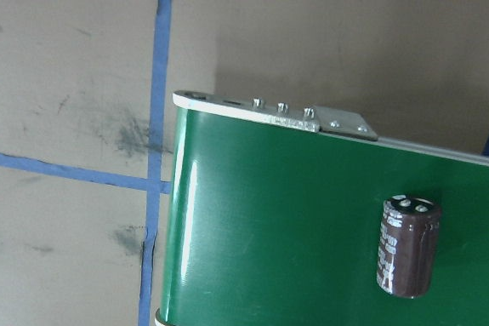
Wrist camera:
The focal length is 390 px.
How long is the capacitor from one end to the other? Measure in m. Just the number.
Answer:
0.058
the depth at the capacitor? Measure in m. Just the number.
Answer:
0.209
